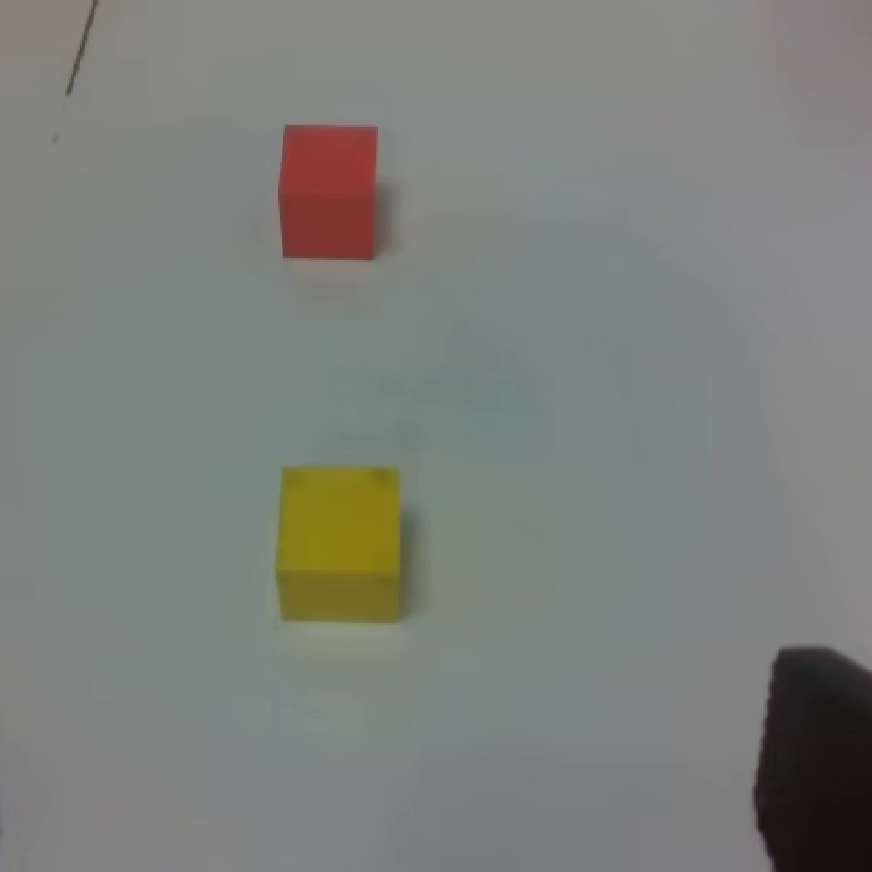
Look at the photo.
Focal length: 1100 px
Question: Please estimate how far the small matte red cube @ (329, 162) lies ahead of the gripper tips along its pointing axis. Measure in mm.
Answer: Approx. 365 mm.

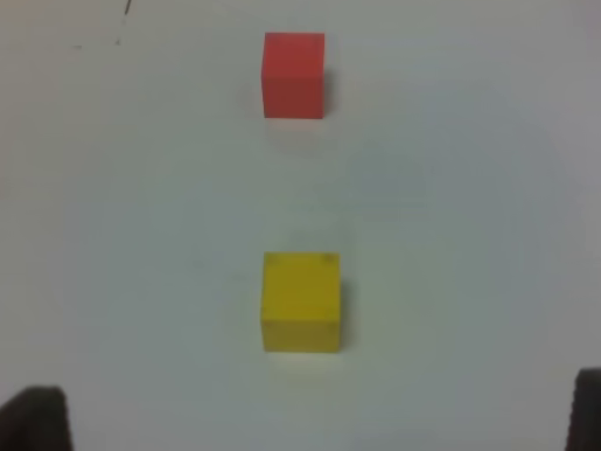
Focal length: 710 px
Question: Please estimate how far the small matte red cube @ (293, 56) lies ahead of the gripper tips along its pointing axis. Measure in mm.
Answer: Approx. 364 mm.

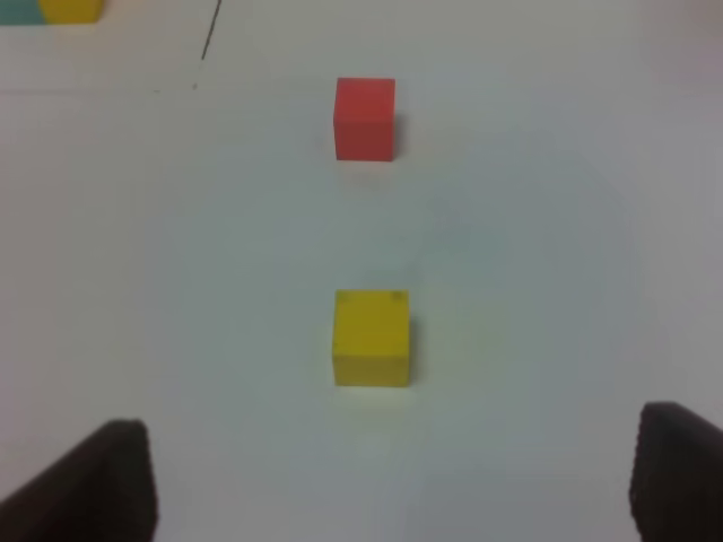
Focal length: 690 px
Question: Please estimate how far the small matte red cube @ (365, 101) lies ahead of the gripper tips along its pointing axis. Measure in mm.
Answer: Approx. 365 mm.

